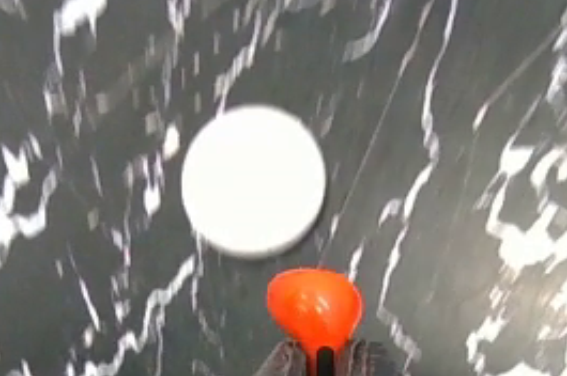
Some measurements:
To fit around the white round disc at [253, 176], the fingers should spread 0.05 m.
